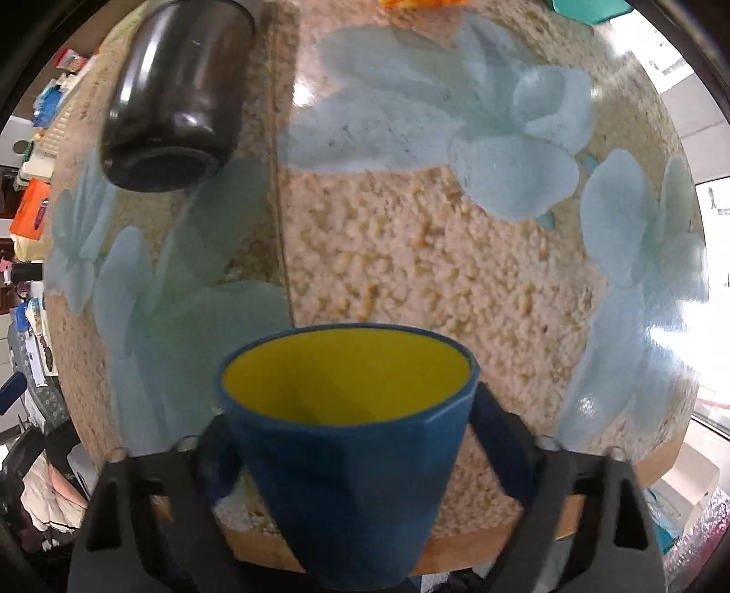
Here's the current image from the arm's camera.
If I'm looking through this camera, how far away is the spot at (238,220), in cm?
12.0
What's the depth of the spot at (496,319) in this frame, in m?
0.116
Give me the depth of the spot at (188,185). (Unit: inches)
4.2
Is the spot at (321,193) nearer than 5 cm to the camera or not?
No.
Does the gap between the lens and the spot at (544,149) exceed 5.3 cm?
Yes.
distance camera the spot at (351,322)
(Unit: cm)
12.1
